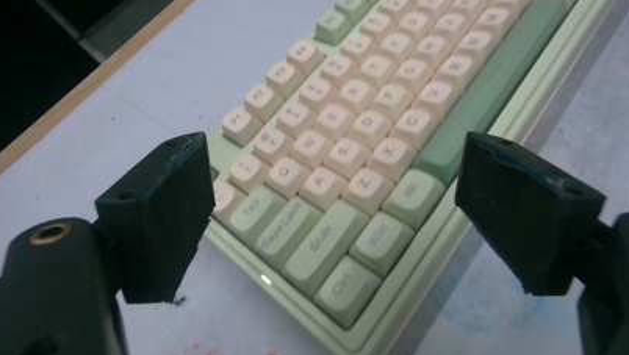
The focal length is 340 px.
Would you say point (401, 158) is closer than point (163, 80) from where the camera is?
Yes

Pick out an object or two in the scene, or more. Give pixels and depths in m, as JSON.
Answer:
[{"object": "keyboard", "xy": [354, 191], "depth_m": 0.146}]

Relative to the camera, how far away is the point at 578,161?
0.149 m

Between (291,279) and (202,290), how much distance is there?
0.229ft

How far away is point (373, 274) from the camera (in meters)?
0.129

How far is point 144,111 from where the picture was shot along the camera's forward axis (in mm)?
299

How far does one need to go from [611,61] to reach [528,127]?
0.064 metres

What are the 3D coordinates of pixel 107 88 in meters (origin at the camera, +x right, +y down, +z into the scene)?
(-0.213, -0.092, 0.348)

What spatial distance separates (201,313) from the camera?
0.573 ft

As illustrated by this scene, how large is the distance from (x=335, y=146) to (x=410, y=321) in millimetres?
83

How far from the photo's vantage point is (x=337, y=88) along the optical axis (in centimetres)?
18.5

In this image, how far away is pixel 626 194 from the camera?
0.446ft

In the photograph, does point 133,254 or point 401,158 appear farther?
point 401,158

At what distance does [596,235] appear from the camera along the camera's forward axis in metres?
0.070

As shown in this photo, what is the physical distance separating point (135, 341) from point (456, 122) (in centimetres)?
19.4

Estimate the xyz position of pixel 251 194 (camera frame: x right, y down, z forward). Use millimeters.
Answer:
(-30, 8, 162)

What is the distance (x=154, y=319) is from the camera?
0.182 m

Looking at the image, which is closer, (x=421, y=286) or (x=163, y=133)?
(x=421, y=286)
